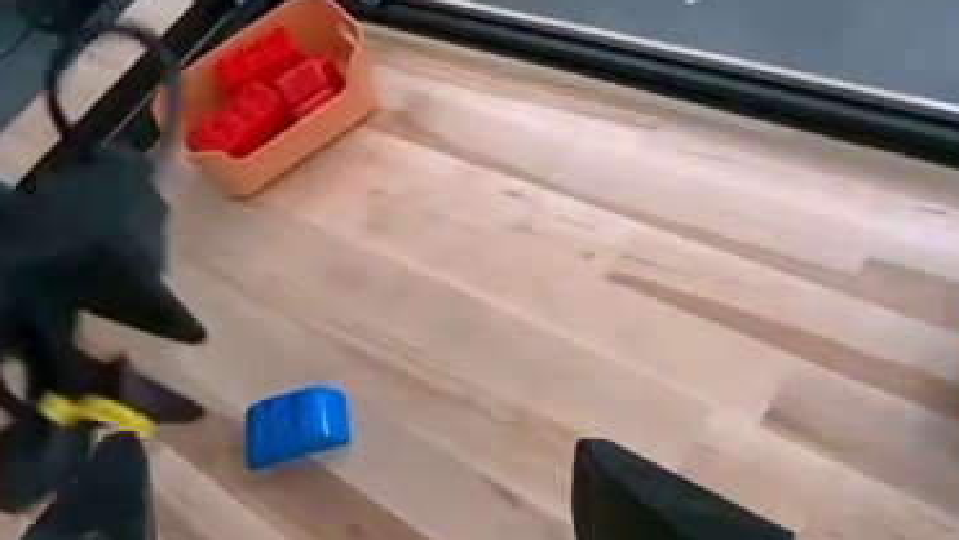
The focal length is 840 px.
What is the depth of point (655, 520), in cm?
8.3
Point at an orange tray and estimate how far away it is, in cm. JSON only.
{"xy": [319, 21], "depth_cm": 63.7}
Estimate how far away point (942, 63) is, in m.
1.54
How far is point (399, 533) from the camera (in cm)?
44.2
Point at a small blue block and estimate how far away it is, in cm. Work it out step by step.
Location: (301, 419)
Endpoints: (246, 439), (348, 409)
Size in the image = sqrt((348 - 246)^2 + (439 - 409)^2) = 106 px
Actual size ≈ 6.1 cm
Distance from the camera = focal length * actual size / size in the image = 840 * 6.1 / 106 = 48.3 cm
